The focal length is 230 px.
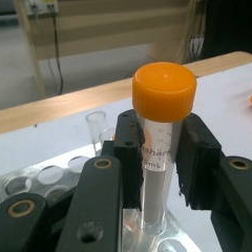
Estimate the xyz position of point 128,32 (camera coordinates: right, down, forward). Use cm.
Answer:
(1.9, -65.6, 160.5)

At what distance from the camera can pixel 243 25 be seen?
1277 mm

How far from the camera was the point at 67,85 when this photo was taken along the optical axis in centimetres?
182.6

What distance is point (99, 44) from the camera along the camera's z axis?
5.112 ft

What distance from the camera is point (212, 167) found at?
3.03 inches

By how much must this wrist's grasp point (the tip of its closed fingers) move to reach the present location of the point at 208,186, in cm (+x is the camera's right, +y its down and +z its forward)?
(1.6, 1.9, -3.2)

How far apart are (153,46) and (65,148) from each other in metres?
2.065

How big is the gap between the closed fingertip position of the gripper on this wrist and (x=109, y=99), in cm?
33.8

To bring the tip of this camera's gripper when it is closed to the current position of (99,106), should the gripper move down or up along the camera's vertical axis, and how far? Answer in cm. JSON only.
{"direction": "up", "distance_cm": 3.5}

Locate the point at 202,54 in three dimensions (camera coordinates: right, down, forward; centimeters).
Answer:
(50.7, -47.9, 150.0)

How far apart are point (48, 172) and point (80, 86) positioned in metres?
1.698

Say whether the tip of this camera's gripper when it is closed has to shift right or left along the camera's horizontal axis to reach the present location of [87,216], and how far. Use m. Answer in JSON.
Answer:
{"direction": "left", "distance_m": 0.022}

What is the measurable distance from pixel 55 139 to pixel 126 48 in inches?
92.27

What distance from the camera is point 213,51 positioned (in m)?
1.407

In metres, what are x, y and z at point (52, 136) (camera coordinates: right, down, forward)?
(-0.102, 0.015, 0.323)

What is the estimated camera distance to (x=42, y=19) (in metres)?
1.312

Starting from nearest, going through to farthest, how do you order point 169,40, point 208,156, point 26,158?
point 208,156 → point 26,158 → point 169,40

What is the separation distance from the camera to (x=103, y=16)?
4.785ft

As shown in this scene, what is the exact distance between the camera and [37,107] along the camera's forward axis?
421 millimetres

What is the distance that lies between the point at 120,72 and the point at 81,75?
33.7 centimetres

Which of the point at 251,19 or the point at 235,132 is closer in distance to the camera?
the point at 235,132

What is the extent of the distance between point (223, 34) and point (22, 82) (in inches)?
62.28

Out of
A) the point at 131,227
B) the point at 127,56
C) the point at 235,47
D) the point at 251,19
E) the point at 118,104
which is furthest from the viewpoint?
the point at 127,56

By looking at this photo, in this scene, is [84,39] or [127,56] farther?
[127,56]

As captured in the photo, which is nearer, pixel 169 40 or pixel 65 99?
pixel 65 99

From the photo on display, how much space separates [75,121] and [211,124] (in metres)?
0.208

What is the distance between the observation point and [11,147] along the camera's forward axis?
0.305m
